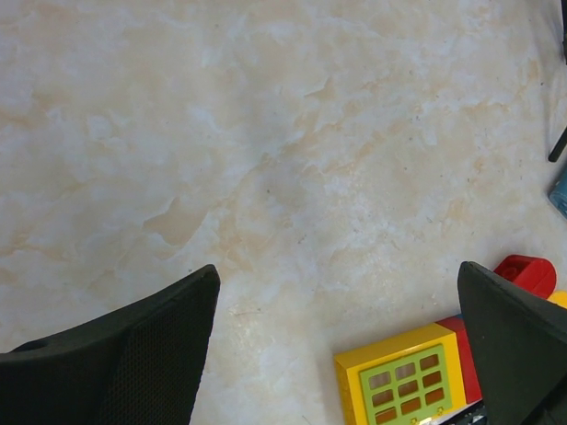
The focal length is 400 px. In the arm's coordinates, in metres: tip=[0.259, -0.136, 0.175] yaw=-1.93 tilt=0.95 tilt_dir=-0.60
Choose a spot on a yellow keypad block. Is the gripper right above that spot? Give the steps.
Yellow keypad block: at (399, 382)
Spot straight below the gripper: (272, 253)
Gap right in the image ≈ 0.093 m
Gap up in the image ≈ -0.097 m
Image right, in the arm's axes = (cos(yaw), sin(yaw)) = (cos(-1.93), sin(-1.93)) = (-0.352, -0.936)
Image up, in the arm's axes = (-sin(yaw), cos(yaw)) = (0.936, -0.352)
Move = gap right * image right + gap up * image up = 0.093 * (-0.352, -0.936) + (-0.097) * (0.936, -0.352) = (-0.124, -0.053) m
Target = tip + move = (0.259, -0.136) + (-0.124, -0.053) = (0.135, -0.189) m
Distance to move = sqrt((-0.124)^2 + (-0.053)^2) = 0.135 m
Lined up (within 0.02 m)? 0.135 >= 0.02, so no
